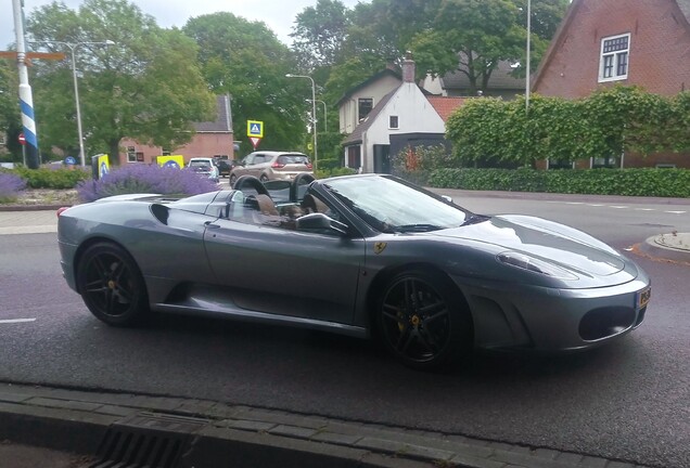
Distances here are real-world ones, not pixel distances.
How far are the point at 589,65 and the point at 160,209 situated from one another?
93.3ft

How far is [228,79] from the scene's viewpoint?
6075 cm

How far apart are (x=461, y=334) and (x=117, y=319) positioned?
9.53 feet

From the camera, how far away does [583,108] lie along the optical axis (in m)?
22.9

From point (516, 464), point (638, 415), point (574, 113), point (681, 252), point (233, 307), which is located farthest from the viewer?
point (574, 113)

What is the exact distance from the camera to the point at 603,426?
314 centimetres

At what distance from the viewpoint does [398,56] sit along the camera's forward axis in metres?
55.6

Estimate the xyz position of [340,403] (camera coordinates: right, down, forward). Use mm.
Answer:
(-28, 980, 3535)

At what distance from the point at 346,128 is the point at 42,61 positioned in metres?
25.2

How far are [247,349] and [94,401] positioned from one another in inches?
47.7

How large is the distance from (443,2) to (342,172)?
1923 cm

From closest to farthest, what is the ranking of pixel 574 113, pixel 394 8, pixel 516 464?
pixel 516 464
pixel 574 113
pixel 394 8

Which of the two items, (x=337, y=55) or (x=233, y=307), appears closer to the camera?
(x=233, y=307)

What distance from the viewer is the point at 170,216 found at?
191 inches

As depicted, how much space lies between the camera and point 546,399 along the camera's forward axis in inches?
137

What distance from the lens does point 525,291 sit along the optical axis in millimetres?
3494

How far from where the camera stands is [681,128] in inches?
842

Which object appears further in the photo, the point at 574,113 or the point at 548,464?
the point at 574,113

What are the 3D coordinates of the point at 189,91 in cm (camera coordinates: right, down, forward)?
(-890, -816, 3503)

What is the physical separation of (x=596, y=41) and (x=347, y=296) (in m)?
28.6

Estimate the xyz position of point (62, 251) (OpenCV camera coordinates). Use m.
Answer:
(-2.44, 0.15, 5.29)

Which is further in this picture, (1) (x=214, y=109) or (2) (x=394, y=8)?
(2) (x=394, y=8)

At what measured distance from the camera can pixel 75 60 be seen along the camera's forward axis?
1318 inches
